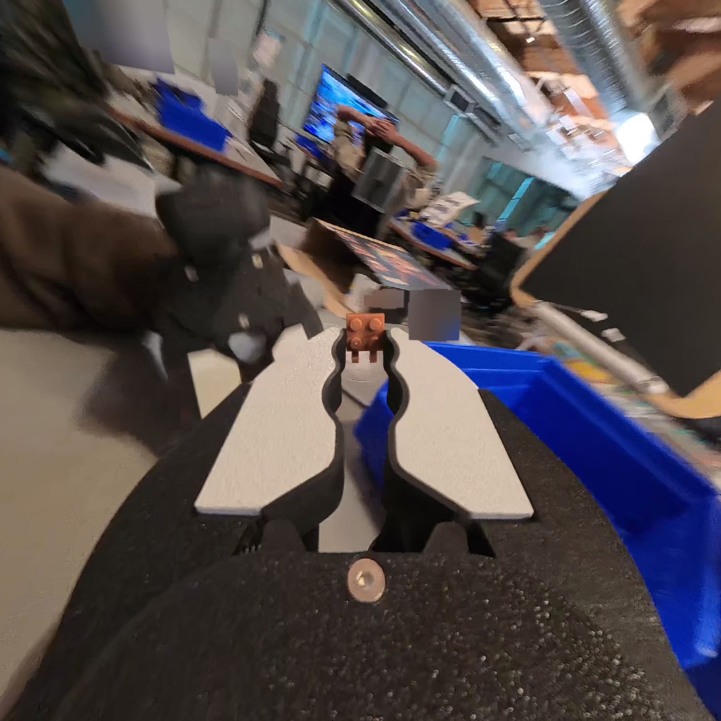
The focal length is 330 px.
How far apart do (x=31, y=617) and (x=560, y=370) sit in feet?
1.648

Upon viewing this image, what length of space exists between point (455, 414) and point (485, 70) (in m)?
6.538

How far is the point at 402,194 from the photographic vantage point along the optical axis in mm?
2173

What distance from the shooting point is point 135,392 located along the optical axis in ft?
0.852

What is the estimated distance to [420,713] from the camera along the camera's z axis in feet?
0.129

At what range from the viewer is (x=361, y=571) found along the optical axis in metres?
0.053

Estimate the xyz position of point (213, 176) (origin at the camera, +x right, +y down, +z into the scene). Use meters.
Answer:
(-0.059, -0.074, 0.131)

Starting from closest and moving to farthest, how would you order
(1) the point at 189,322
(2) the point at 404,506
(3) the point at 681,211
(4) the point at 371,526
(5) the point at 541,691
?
(5) the point at 541,691
(2) the point at 404,506
(1) the point at 189,322
(4) the point at 371,526
(3) the point at 681,211

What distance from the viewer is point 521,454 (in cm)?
7.6

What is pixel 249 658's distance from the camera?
43mm

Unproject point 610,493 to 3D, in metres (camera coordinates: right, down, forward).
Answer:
(0.291, 0.153, 0.376)

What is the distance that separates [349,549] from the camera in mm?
241

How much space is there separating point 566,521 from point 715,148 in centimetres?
73.7

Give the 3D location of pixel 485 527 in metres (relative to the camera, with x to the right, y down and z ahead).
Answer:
(0.024, 0.031, 0.062)

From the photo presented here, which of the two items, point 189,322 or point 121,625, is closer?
point 121,625

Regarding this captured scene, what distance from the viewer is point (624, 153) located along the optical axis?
481.9 centimetres

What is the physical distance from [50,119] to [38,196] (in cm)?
28.3

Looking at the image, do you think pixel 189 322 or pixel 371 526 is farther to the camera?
pixel 371 526

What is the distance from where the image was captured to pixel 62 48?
4.045ft

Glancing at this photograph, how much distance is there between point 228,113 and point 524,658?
2848mm

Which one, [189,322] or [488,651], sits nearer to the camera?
[488,651]

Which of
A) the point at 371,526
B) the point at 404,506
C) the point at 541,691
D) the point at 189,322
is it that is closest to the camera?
the point at 541,691

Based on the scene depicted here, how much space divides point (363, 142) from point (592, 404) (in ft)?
7.284
